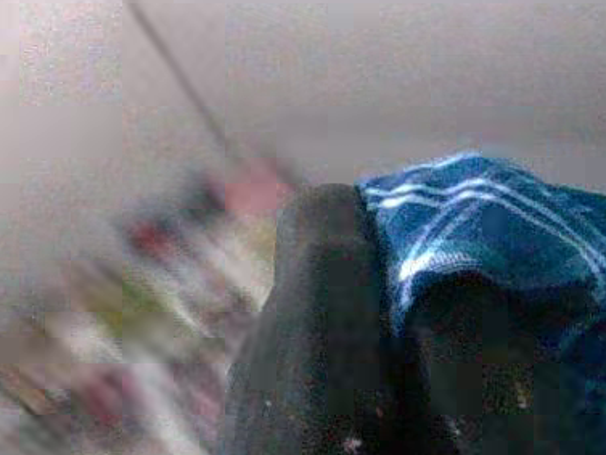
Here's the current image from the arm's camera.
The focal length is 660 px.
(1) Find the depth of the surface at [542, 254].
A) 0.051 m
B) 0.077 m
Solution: B
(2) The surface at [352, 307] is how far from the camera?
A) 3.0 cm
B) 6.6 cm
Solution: B
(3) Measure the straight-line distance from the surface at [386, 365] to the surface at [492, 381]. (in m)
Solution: 0.010 m
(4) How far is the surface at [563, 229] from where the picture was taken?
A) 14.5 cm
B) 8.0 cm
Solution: B
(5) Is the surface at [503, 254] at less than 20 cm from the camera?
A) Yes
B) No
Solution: A
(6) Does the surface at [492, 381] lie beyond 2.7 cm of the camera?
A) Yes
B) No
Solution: A
